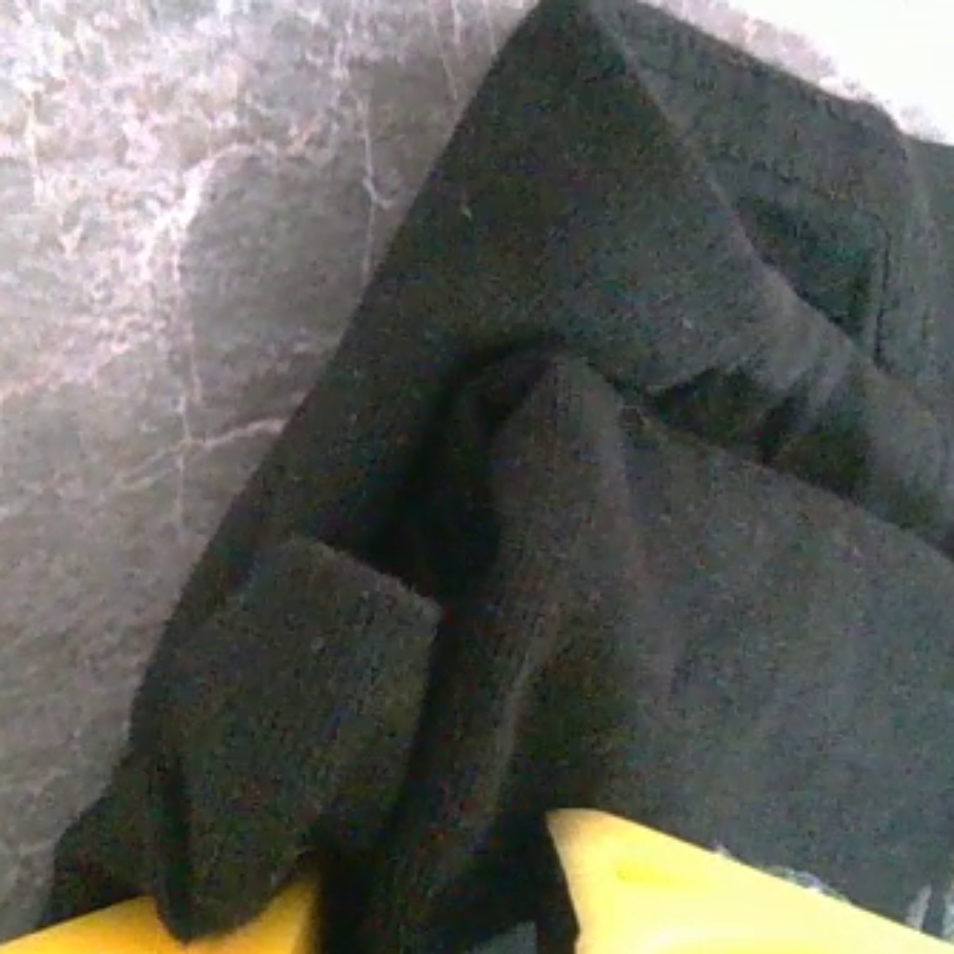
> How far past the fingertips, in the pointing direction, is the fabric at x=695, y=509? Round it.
about 0.02 meters
